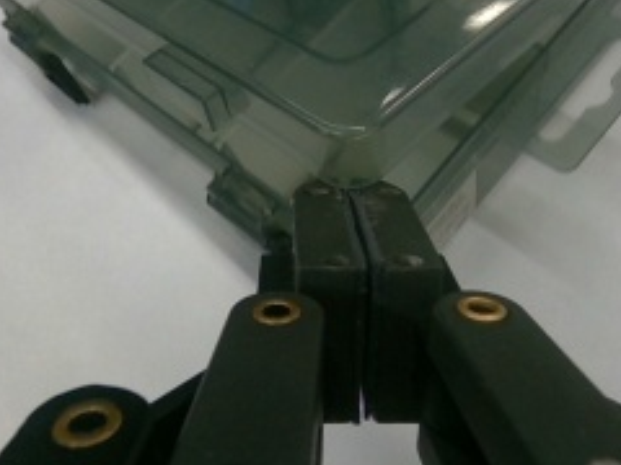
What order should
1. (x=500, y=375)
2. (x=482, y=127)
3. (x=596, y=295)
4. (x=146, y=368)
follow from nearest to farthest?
(x=500, y=375) < (x=482, y=127) < (x=596, y=295) < (x=146, y=368)

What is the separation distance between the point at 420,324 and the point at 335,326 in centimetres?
1.2

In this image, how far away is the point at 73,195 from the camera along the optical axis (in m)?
0.198

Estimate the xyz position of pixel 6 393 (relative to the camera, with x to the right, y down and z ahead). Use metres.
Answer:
(-0.094, 0.050, 0.170)

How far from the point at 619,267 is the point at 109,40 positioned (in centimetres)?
15.5

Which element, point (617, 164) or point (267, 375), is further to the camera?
point (617, 164)

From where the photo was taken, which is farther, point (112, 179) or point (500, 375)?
point (112, 179)

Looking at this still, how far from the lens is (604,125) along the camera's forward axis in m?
0.123

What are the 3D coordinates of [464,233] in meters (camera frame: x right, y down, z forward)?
(0.043, 0.000, 0.157)

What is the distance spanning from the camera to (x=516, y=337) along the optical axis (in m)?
0.071

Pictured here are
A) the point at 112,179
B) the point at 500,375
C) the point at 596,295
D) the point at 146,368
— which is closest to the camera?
the point at 500,375

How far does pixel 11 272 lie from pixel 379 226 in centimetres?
15.1

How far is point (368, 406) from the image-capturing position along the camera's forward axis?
86mm

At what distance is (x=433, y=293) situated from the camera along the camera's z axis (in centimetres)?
8.1

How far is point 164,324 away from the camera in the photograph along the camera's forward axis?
0.166 metres

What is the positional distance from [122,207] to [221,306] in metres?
0.054

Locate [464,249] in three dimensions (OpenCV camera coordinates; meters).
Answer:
(0.042, 0.005, 0.155)

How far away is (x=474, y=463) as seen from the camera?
2.78 inches

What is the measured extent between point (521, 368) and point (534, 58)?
0.088 m

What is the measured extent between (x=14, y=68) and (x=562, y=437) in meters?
0.255

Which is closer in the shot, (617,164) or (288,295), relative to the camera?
(288,295)

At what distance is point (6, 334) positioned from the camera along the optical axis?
0.179 meters

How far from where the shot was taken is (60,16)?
17.9cm
